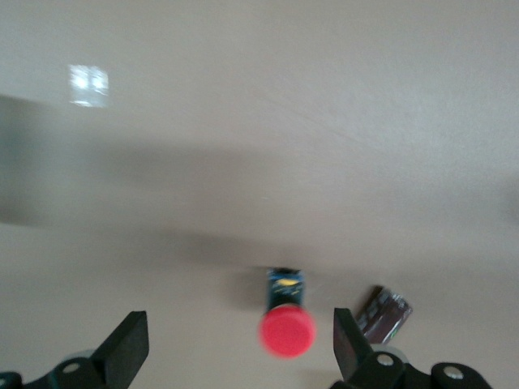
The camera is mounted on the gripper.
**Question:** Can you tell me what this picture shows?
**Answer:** A robot's black gripper jaws are over a pale, shiny surface holding a red-topped item and a small dark item with a glossy end.

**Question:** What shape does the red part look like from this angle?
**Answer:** Round, like a disc

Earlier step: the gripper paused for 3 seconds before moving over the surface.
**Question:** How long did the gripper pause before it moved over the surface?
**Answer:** It paused for 3 seconds.

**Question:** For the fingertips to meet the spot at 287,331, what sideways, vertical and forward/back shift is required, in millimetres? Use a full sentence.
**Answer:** Shift 27 mm to the right, 32 mm down and 45 mm forward.

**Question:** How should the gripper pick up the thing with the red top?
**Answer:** Center the jaws on either side of it and close them gently so it doesn't tip over.

